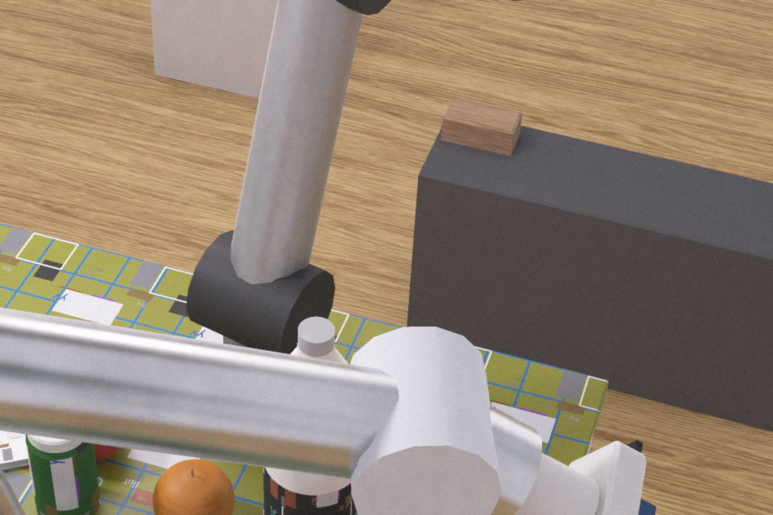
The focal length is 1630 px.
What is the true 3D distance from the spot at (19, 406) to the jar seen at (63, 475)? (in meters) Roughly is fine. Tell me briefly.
I'd say 0.6 metres.
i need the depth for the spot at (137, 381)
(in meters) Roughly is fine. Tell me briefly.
Around 0.9 metres.
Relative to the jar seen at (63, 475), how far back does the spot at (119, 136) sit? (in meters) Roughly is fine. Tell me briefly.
1.8 metres, approximately.
